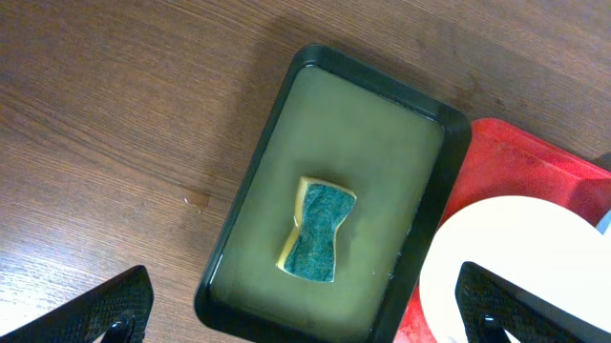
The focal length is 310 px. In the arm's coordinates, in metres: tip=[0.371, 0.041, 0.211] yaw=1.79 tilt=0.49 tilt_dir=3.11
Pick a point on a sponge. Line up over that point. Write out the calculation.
Sponge: pixel (326, 200)
Going straight down, the gripper lands at: (275, 210)
Gap right in the image ≈ 0.045 m
Gap up in the image ≈ 0.012 m
Image right, in the arm's axes = (cos(yaw), sin(yaw)) = (cos(1.79), sin(1.79)) = (-0.217, 0.976)
Image up, in the arm's axes = (-sin(yaw), cos(yaw)) = (-0.976, -0.217)
Move = gap right × image right + gap up × image up = 0.045 × (-0.217, 0.976) + 0.012 × (-0.976, -0.217) = (-0.021, 0.041) m
Goal = tip + move = (0.371, 0.041) + (-0.021, 0.041) = (0.350, 0.082) m
Distance to move = √((-0.021)² + 0.041²) = 0.046 m
Already lined up (within 0.02 m)? 0.046 ≥ 0.02, so no
